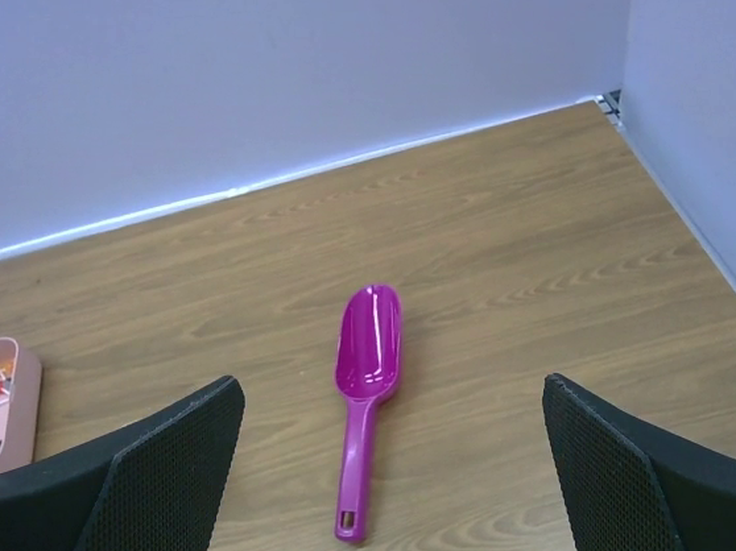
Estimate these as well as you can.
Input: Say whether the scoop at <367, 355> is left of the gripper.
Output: yes
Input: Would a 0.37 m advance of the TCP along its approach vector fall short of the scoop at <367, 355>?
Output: no
